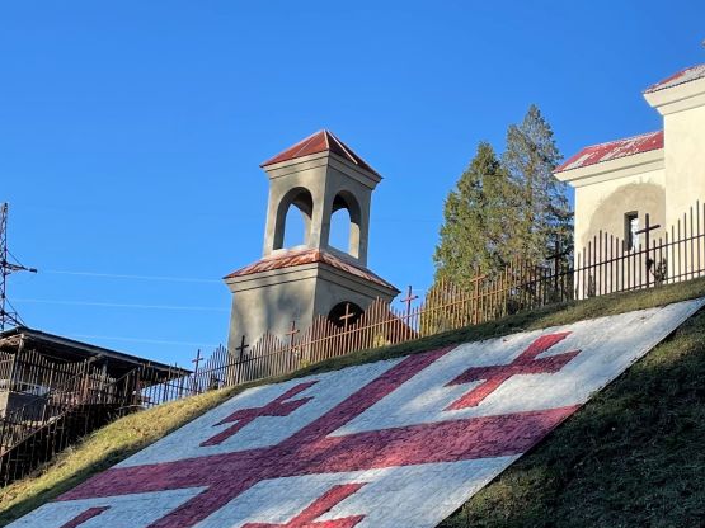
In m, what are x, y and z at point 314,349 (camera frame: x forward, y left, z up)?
(26.29, 0.80, -1.88)

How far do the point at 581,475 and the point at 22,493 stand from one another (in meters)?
14.9

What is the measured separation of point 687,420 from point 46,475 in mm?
16109

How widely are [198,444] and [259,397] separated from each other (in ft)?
8.20

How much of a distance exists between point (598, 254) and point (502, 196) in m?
17.4

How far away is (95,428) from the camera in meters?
27.5

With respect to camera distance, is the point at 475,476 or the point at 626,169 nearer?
the point at 475,476

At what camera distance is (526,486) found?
11.9m

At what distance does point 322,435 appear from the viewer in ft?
59.3

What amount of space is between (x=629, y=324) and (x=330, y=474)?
468 cm

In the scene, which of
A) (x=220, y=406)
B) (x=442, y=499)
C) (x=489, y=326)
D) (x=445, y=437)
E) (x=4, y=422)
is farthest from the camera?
(x=4, y=422)

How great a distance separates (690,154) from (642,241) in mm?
2882

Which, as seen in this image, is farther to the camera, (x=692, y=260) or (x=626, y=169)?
(x=626, y=169)

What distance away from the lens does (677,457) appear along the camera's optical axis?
11.1 meters

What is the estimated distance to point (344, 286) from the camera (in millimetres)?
32809

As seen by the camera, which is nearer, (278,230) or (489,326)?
(489,326)

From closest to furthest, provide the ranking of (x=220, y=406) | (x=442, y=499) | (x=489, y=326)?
(x=442, y=499)
(x=489, y=326)
(x=220, y=406)

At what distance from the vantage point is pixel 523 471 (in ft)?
40.8

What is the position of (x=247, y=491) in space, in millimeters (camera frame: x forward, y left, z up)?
(16622, 1407, -3114)

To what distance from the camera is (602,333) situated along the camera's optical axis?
16.7 meters

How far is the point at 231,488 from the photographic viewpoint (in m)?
17.3

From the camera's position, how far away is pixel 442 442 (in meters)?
14.8

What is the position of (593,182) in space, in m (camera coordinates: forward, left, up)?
(29.47, -6.18, 2.09)
